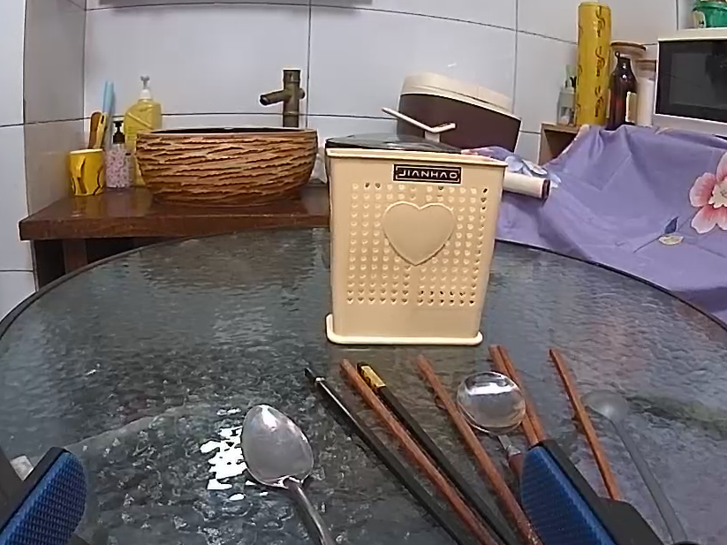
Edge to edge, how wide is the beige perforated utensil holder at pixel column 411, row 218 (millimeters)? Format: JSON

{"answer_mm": 132}

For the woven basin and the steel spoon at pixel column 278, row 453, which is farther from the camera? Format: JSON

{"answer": "woven basin"}

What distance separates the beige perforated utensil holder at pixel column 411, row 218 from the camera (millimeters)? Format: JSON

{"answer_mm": 412}

